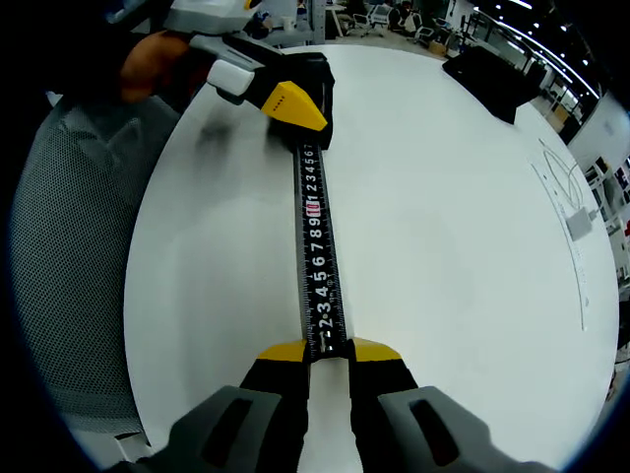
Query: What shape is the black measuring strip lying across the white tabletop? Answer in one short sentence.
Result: It is a long, straight, narrow strip.
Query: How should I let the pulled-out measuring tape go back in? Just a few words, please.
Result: Slowly, keeping fingers clear.
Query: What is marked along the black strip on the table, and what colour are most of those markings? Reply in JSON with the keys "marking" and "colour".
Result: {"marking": "numbers and ruler lines", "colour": "white"}
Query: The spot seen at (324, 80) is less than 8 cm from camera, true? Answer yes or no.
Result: No
